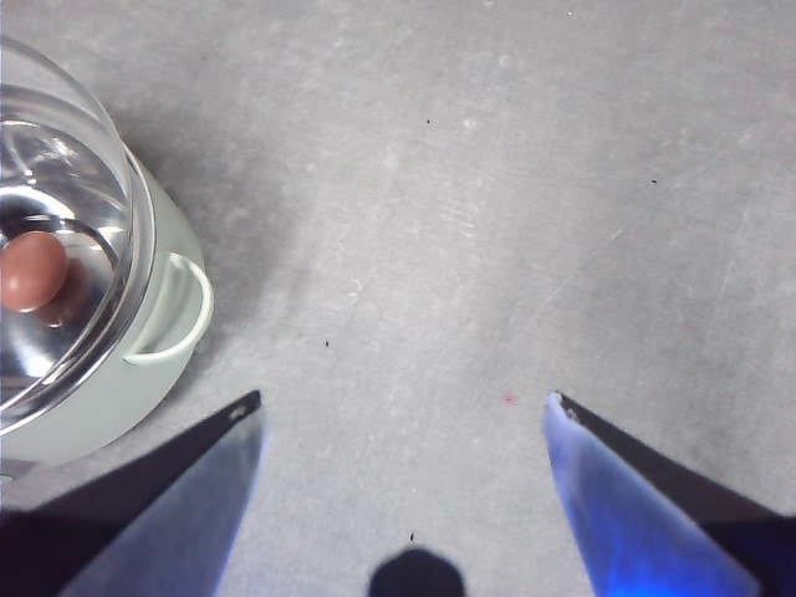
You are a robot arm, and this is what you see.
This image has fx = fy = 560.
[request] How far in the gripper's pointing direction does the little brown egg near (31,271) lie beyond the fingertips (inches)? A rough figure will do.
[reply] approx. 10 inches
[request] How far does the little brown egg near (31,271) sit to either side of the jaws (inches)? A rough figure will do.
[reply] left by 10 inches
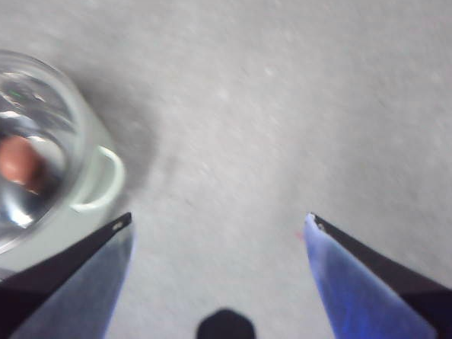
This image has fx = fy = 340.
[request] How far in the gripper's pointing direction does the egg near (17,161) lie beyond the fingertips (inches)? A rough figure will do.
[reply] approx. 10 inches
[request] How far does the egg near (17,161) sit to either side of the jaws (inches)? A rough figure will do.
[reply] left by 9 inches
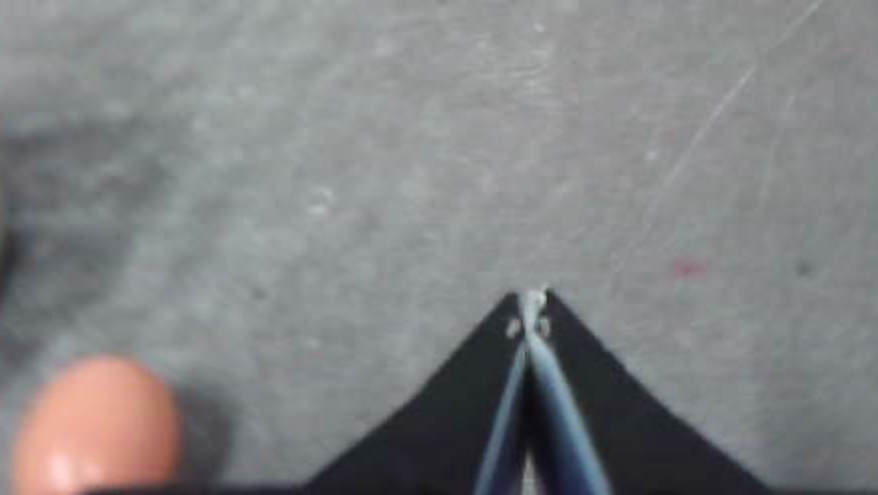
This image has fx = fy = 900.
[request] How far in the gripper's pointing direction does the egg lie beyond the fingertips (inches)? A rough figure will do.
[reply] approx. 3 inches
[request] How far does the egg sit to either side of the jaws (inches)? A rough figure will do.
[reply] left by 4 inches
